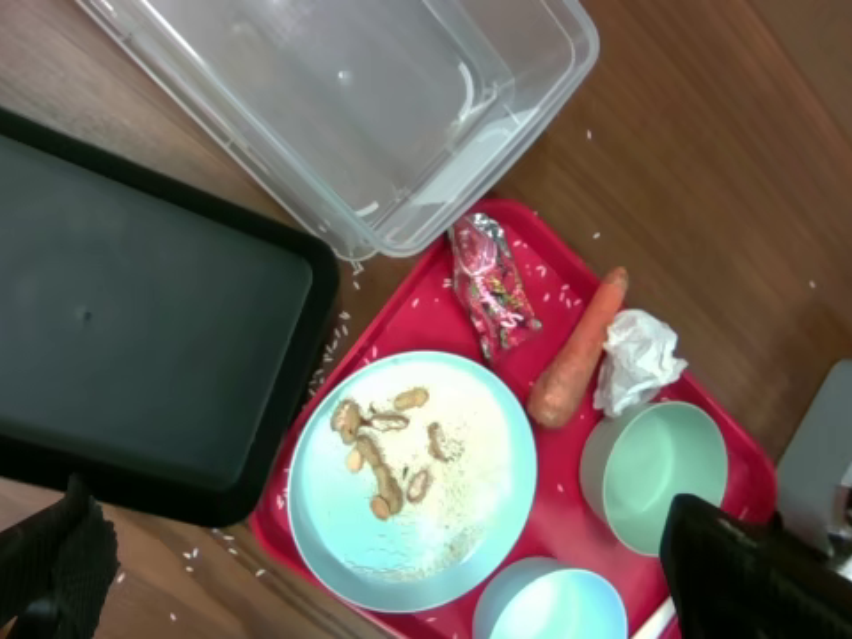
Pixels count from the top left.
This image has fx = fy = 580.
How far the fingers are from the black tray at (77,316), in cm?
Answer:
approximately 31 centimeters
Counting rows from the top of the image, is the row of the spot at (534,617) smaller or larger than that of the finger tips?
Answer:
larger
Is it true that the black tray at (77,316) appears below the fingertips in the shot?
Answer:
no
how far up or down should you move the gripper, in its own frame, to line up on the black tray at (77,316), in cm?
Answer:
8 centimeters down
